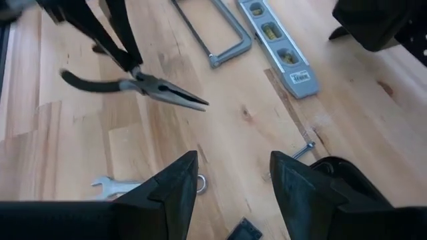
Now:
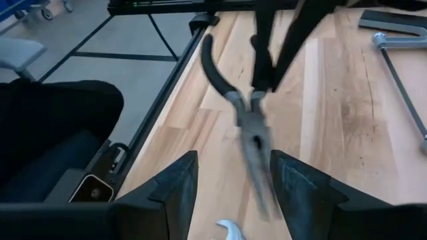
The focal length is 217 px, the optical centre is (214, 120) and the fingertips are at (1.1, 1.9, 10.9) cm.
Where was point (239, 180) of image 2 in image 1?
[100, 143]
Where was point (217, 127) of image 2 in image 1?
[64, 113]
